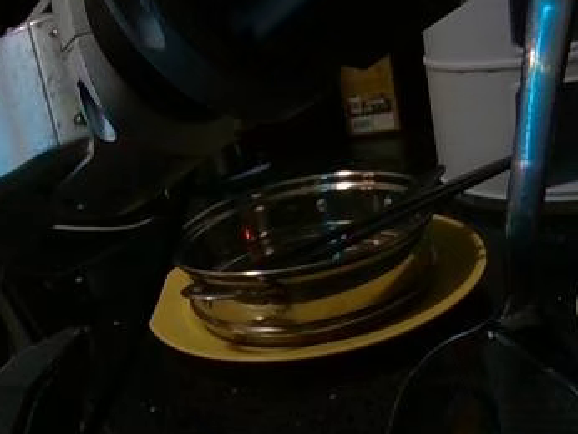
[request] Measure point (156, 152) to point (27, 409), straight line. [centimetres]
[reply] 9.5 centimetres
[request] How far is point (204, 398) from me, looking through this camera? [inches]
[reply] 14.0 inches
